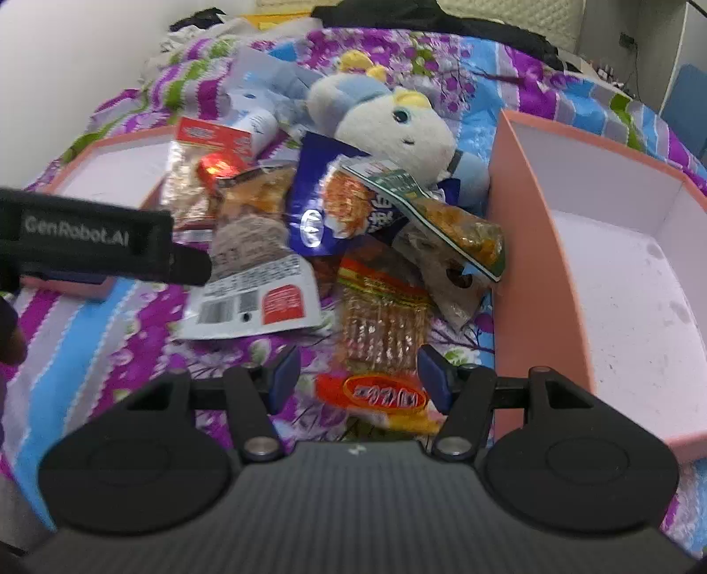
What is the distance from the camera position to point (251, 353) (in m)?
0.227

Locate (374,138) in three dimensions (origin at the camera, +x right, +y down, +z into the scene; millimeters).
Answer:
(16, -134, 306)

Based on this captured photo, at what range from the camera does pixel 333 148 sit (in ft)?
0.947

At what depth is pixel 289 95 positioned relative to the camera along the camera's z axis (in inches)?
17.67

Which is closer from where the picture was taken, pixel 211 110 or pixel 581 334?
pixel 581 334

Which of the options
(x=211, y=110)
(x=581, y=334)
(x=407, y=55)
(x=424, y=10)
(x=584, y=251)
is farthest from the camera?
(x=424, y=10)

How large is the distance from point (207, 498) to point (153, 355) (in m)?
0.244

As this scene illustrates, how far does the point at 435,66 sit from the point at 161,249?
1.850 feet

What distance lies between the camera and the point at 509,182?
0.261m

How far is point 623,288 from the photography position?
283mm

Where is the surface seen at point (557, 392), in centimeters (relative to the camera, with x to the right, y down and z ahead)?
(5.5, 3.3, 7.5)

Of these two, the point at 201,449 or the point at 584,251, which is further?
the point at 584,251

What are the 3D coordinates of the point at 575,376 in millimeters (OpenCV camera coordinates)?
(93, 44, 113)

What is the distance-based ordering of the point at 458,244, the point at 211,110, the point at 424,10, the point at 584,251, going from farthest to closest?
the point at 424,10 → the point at 211,110 → the point at 584,251 → the point at 458,244

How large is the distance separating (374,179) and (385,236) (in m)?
0.051

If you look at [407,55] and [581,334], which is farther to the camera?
[407,55]

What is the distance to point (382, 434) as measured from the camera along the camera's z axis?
0.628 feet

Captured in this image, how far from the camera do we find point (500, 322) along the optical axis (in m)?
0.239

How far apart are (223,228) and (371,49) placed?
46.9 cm

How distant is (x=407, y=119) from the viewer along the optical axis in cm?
30.4

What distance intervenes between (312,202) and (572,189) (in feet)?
1.048

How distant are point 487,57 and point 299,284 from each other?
57.9 centimetres

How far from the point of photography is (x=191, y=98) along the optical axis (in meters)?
0.552
